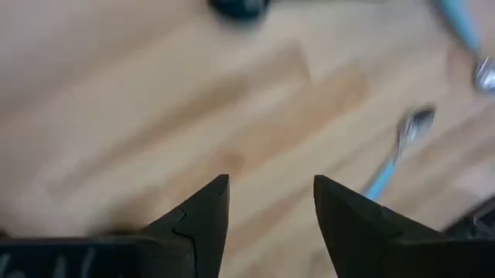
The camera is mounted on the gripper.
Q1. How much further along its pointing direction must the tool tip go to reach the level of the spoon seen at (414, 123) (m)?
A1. 0.172 meters

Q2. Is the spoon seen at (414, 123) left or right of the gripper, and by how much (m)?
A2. Right by 0.174 meters

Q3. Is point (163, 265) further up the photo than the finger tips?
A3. No

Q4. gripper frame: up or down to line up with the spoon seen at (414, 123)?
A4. Down

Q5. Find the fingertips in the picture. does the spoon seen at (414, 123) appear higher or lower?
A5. Higher

